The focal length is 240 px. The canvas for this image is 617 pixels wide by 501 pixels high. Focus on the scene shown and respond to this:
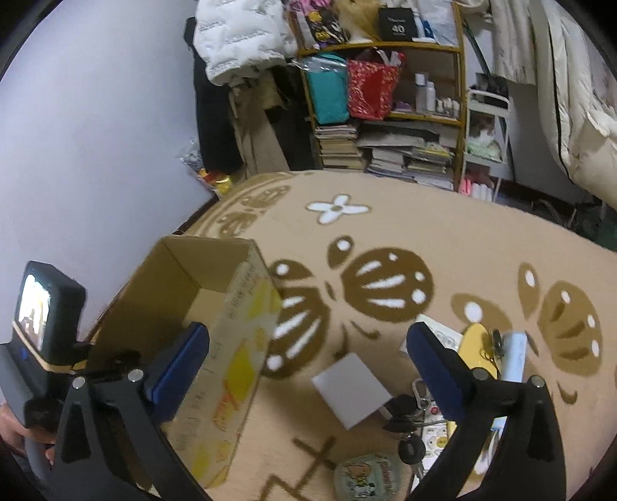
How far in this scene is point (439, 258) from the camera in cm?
29.7

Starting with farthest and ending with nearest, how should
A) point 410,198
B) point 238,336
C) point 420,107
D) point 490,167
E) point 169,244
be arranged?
point 490,167 → point 420,107 → point 410,198 → point 169,244 → point 238,336

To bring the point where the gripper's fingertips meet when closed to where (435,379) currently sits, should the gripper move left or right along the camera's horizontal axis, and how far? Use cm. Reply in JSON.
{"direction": "right", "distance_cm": 4.7}

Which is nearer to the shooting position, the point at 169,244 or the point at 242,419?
the point at 242,419

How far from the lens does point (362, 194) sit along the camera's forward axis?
1.436 feet

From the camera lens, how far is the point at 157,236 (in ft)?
3.555

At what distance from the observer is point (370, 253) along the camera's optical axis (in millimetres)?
324

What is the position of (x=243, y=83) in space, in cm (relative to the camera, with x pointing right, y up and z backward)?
(-28.3, 75.1, -80.7)

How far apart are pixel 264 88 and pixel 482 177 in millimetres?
1139

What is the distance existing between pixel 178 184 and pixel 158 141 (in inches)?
10.48

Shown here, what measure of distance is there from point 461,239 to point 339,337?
0.239m

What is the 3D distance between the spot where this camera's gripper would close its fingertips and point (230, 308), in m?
0.082

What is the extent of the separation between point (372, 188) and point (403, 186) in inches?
2.56

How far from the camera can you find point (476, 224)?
1.075 ft

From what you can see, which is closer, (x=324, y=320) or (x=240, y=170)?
(x=324, y=320)

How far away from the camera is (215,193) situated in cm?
133.3

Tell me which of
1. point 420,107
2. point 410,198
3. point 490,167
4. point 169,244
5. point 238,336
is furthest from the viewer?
point 490,167

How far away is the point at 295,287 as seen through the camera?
31.1 cm

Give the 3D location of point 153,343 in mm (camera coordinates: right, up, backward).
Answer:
(-199, -113, -244)

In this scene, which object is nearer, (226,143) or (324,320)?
(324,320)

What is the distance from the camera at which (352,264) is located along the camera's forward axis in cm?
31.6

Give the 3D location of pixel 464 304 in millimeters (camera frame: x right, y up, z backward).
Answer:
(191, -60, -242)

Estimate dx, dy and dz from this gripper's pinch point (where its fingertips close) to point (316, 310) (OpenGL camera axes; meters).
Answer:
(0.009, -0.030, -0.154)

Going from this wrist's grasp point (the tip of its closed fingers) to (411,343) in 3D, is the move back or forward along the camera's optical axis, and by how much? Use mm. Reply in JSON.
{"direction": "back", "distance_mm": 34}

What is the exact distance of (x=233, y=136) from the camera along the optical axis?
97.7cm

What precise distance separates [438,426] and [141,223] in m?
1.307

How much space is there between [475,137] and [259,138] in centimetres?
99.1
